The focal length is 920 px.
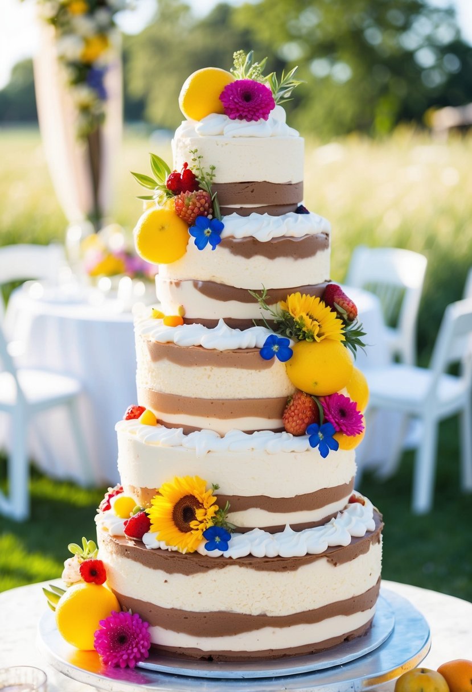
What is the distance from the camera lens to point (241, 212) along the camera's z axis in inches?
91.4

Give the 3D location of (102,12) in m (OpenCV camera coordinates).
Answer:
(-1.03, -2.59, 7.12)

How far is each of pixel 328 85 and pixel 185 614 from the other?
100 ft

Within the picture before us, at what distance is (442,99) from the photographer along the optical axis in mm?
32750

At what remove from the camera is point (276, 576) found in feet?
7.38

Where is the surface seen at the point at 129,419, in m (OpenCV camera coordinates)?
(-0.29, 0.20, 2.50)

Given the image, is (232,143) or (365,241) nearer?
(232,143)

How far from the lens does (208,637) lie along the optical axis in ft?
7.43

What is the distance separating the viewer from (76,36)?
23.3 ft

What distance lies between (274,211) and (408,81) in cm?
2964

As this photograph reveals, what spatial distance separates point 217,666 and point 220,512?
14.6 inches

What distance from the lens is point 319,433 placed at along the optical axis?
226 cm

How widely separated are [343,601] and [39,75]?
22.2ft

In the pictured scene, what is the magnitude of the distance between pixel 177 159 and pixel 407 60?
3021cm

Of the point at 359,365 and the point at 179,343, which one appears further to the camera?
the point at 359,365

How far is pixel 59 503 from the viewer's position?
5281 mm

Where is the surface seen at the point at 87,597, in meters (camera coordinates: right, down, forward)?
(-0.38, 0.64, 2.36)

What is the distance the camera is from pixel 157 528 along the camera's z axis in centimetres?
224

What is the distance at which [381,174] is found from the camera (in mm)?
10180

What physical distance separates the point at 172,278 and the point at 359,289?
13.6 ft

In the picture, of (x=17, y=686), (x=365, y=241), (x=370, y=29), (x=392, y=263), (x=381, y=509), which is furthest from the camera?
(x=370, y=29)

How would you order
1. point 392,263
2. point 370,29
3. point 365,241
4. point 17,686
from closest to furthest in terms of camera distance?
point 17,686
point 392,263
point 365,241
point 370,29

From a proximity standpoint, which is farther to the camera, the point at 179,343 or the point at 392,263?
the point at 392,263
